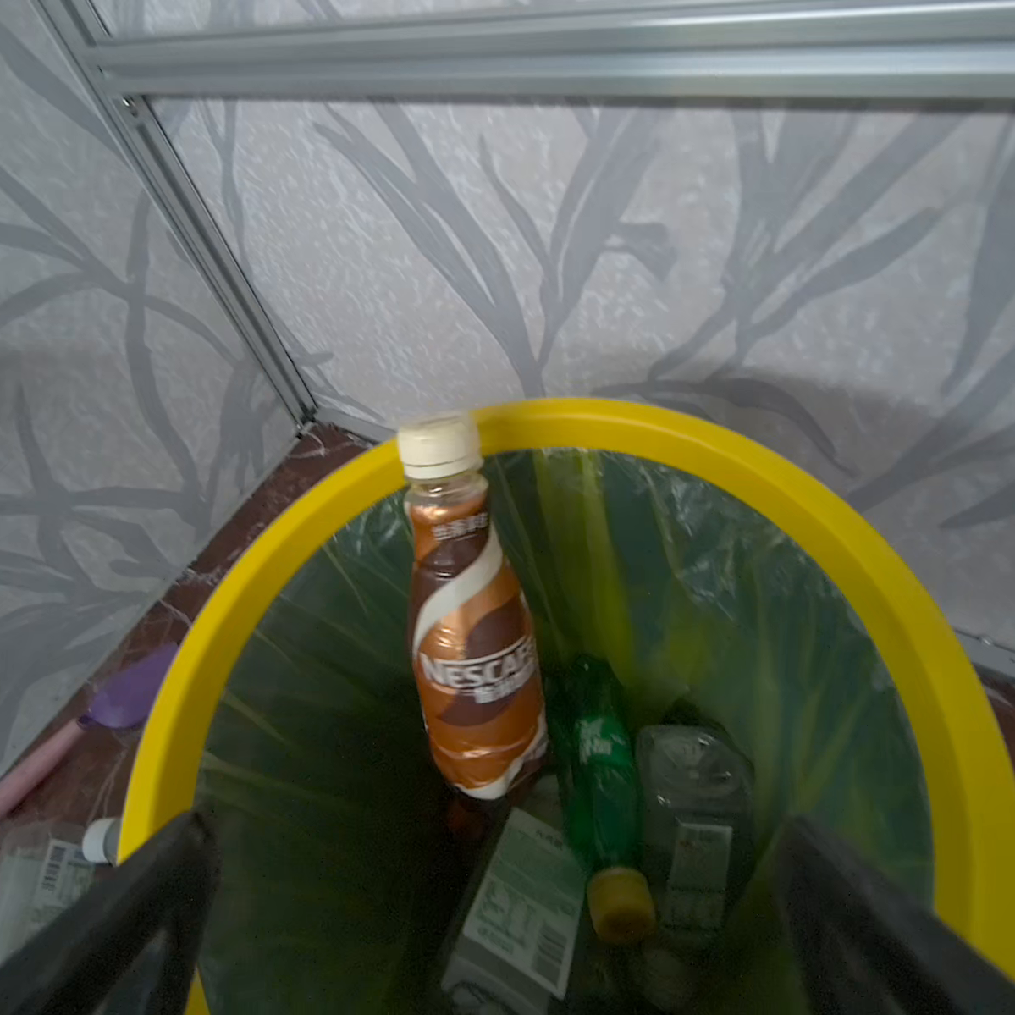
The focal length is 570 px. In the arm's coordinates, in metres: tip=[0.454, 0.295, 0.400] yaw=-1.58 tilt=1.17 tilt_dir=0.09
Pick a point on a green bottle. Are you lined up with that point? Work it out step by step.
Green bottle: at (590, 742)
Going straight down, the gripper lands at: (597, 961)
Gap right in the image ~ 0.007 m
Gap up in the image ~ 0.094 m
Image right, in the arm's axes = (cos(yaw), sin(yaw)) = (cos(-1.58), sin(-1.58)) = (-0.009, -1.000)
Image up, in the arm's axes = (-sin(yaw), cos(yaw)) = (1.000, -0.009)
Move = gap right * image right + gap up * image up = 0.007 * (-0.009, -1.000) + 0.094 * (1.000, -0.009) = (0.094, -0.008) m
Target = tip + move = (0.454, 0.295) + (0.094, -0.008) = (0.548, 0.287) m
Length of the move = sqrt(0.094**2 + (-0.008)**2) = 0.094 m
Lined up (within 0.02 m)? 0.094 >= 0.02, so no
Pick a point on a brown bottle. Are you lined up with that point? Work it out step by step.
Brown bottle: at (471, 643)
Going straight down, the gripper lands at: (597, 961)
Gap right in the image ~ -0.028 m
Gap up in the image ~ 0.082 m
Image right, in the arm's axes = (cos(yaw), sin(yaw)) = (cos(-1.58), sin(-1.58)) = (-0.009, -1.000)
Image up, in the arm's axes = (-sin(yaw), cos(yaw)) = (1.000, -0.009)
Move = gap right * image right + gap up * image up = -0.028 * (-0.009, -1.000) + 0.082 * (1.000, -0.009) = (0.082, 0.027) m
Target = tip + move = (0.454, 0.295) + (0.082, 0.027) = (0.536, 0.322) m
Length of the move = sqrt(0.082**2 + 0.027**2) = 0.086 m
Lined up (within 0.02 m)? 0.086 >= 0.02, so no
